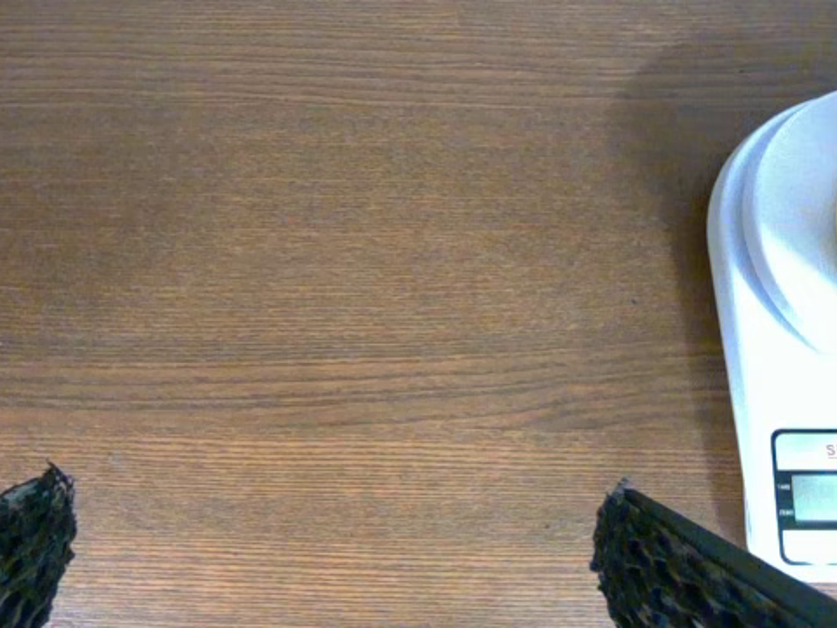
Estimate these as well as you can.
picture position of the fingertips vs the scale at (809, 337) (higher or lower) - lower
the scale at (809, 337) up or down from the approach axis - down
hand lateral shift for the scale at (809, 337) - right by 201 mm
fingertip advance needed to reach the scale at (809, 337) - 142 mm
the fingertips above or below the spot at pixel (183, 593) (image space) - above
